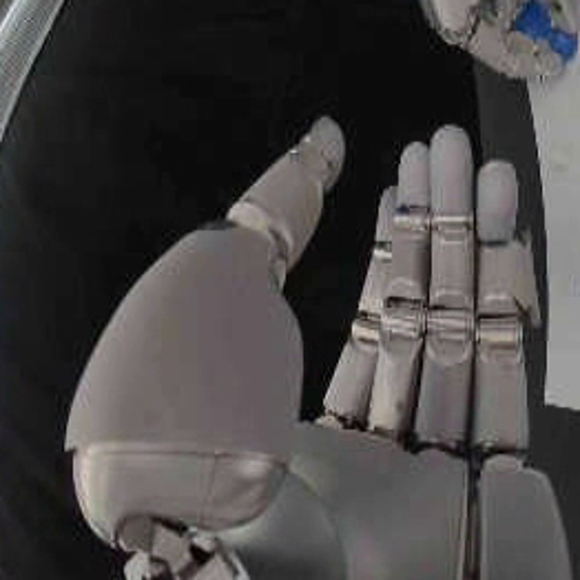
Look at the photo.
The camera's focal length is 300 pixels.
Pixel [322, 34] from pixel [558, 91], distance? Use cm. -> approx. 72.6 cm
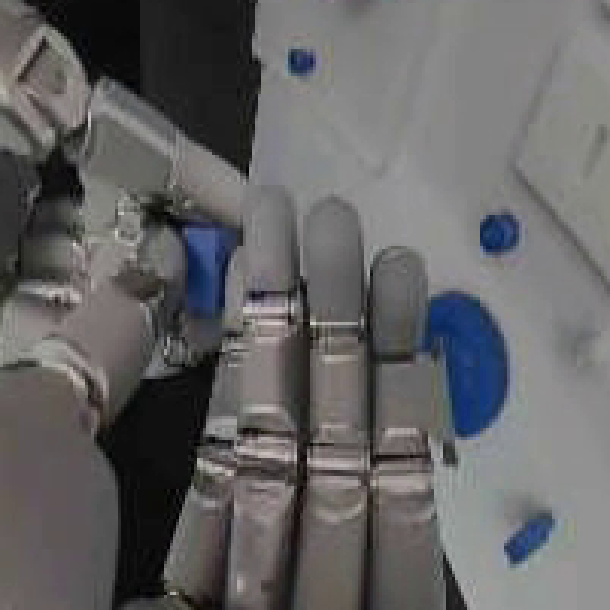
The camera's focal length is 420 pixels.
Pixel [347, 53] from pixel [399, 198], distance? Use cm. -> approx. 7.4 cm
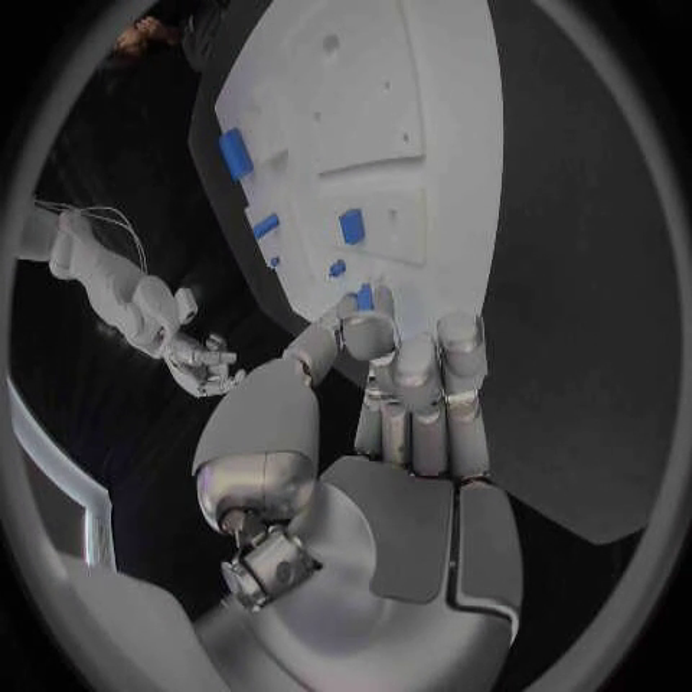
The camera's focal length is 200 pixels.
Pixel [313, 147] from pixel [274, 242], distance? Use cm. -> approx. 17.5 cm
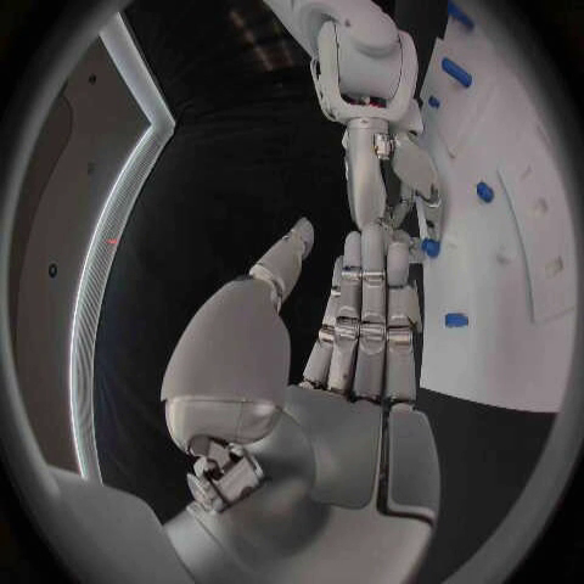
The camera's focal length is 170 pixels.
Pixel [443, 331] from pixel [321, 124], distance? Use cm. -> approx. 114.9 cm
